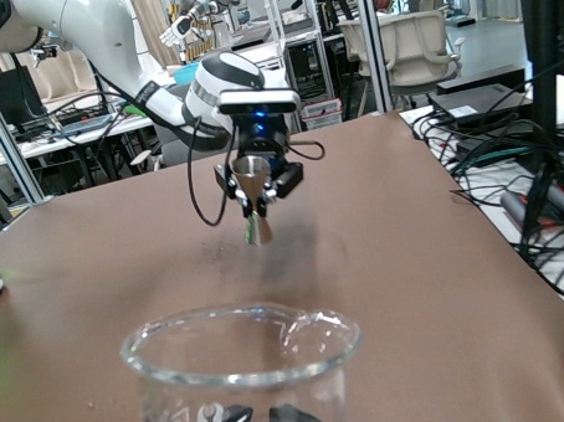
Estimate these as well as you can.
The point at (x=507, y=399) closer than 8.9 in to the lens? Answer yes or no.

No

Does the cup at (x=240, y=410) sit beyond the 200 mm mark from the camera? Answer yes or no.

No

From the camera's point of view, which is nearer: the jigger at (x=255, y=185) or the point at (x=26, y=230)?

The jigger at (x=255, y=185)

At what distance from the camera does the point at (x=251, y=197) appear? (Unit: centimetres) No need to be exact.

Roughly 62 cm

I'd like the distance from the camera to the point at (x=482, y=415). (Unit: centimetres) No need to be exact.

Roughly 44 cm

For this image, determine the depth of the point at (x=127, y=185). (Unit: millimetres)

Roughly 1501 mm

